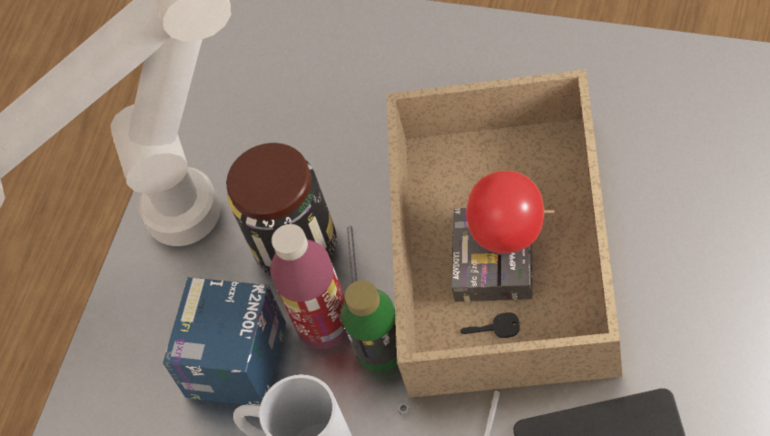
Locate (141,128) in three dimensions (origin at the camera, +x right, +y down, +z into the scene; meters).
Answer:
(-0.229, -0.084, 1.460)

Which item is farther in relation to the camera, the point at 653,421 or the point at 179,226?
the point at 179,226

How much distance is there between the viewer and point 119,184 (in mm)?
2541

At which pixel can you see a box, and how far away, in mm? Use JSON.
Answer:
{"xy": [225, 341], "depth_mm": 1439}

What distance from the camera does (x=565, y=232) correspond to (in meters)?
1.53

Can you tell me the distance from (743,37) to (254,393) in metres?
1.32

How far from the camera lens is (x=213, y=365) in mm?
1428

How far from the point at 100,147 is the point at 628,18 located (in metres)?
0.90

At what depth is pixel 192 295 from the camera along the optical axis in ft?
4.82

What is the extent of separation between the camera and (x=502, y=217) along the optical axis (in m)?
1.43

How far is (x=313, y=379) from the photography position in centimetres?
137.5

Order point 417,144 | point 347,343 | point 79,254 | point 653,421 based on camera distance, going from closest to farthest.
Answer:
point 653,421, point 347,343, point 417,144, point 79,254

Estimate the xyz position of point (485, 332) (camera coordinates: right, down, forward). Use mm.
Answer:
(96, 110, 1486)

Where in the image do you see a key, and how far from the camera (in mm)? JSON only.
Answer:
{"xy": [498, 326], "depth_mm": 1483}

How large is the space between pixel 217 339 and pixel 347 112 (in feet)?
1.07

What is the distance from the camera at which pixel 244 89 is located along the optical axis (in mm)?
1687

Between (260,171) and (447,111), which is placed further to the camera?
(447,111)

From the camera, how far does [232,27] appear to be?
5.691ft

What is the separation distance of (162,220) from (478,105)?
1.114ft
